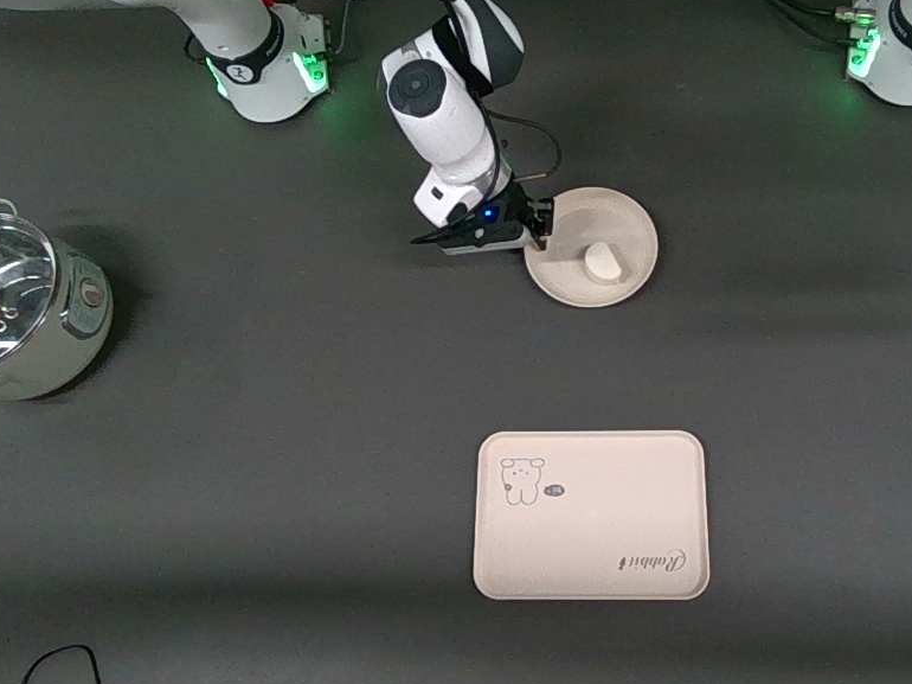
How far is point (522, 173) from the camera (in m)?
1.209
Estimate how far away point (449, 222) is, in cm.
95.2
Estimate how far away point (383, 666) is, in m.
0.973
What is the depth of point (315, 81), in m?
1.264
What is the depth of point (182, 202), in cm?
122.2
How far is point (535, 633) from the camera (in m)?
0.979
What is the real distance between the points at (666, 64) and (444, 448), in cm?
71.1
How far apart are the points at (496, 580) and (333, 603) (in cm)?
21.4
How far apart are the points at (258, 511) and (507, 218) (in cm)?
51.8
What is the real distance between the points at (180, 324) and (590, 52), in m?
0.772
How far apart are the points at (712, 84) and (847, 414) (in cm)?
57.1
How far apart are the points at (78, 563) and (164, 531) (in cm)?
11.7
